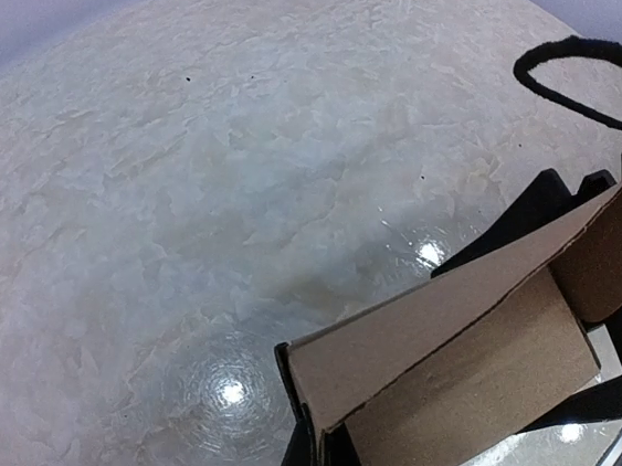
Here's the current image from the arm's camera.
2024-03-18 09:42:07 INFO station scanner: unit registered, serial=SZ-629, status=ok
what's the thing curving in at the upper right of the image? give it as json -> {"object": "black cord-like loop"}
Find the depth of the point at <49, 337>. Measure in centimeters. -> about 21.9 cm
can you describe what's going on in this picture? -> a brown cardboard piece, folded like an open box, sits at the lower right among some black parts that look like a gripper. behind it is a shiny, pale marble-patterned surface with a few bright light reflections and some tiny dark specks. a black cord-like loop pokes in from the right near the top.
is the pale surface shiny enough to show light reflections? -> yes, it is
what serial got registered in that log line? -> the registered serial is SZ-629.
